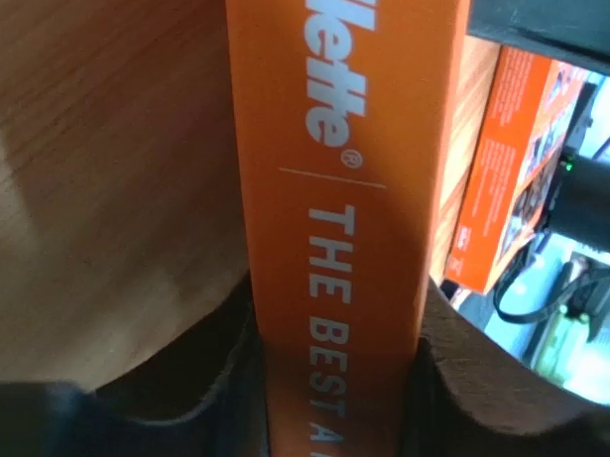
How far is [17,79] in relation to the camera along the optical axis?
8.7 cm

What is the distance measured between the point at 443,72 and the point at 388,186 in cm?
1.6

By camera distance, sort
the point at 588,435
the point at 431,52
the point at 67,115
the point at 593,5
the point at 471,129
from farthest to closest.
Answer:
the point at 471,129
the point at 593,5
the point at 67,115
the point at 431,52
the point at 588,435

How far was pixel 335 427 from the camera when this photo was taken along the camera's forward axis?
4.18 inches

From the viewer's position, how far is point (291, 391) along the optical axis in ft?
0.336

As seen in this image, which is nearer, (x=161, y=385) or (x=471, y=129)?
(x=161, y=385)

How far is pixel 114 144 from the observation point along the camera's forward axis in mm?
107

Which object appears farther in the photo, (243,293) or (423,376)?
(243,293)

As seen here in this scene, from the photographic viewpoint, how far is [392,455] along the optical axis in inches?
4.28

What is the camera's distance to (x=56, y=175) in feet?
0.326

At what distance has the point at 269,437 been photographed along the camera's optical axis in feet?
0.361

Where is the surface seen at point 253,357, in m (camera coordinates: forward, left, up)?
(0.093, 0.007, -0.018)

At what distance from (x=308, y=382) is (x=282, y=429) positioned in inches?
0.50

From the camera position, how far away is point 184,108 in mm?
118

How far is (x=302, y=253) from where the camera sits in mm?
86

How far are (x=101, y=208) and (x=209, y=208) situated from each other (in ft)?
0.099

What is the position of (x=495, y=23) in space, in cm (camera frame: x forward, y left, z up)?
(15.1, -4.6, 5.0)

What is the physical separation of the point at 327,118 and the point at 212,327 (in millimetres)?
41

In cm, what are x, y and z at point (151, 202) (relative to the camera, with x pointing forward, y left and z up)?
(12.1, 2.8, 0.5)

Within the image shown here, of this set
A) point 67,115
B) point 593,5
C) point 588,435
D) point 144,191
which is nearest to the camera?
point 588,435

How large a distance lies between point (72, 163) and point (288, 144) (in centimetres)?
4.2

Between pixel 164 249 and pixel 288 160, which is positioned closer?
pixel 288 160
